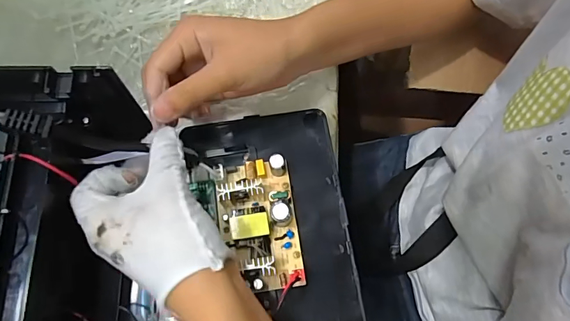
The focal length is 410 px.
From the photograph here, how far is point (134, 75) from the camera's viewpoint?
1.260 feet

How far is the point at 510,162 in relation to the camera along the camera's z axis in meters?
0.287

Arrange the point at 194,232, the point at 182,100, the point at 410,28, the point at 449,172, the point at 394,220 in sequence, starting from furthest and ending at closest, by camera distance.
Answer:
the point at 394,220, the point at 449,172, the point at 410,28, the point at 182,100, the point at 194,232

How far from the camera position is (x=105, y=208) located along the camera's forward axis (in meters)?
0.255

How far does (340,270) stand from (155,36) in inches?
10.80

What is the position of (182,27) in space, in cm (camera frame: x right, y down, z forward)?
(-7.2, -9.3, 28.9)

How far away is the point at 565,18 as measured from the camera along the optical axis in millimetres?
292

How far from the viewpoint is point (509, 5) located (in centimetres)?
36.3

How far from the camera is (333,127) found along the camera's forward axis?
0.377m

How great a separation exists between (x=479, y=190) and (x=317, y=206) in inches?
5.05

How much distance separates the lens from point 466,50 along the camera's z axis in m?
0.464

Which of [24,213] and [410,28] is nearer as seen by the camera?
[24,213]

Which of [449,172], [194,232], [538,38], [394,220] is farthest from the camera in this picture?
[394,220]

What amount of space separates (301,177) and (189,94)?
0.119m

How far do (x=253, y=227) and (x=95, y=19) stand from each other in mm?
259

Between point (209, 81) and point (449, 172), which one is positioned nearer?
point (209, 81)

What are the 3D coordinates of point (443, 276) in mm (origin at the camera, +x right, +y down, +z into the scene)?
(158, 116, 412)

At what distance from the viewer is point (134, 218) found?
24.3 centimetres

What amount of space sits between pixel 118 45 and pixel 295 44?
18.9 centimetres

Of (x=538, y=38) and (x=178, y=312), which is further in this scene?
(x=538, y=38)

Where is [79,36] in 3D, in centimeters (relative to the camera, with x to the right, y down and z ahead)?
(-19.6, -11.8, 39.3)

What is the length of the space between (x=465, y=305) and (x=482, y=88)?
0.236m

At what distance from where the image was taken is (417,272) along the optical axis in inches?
17.38
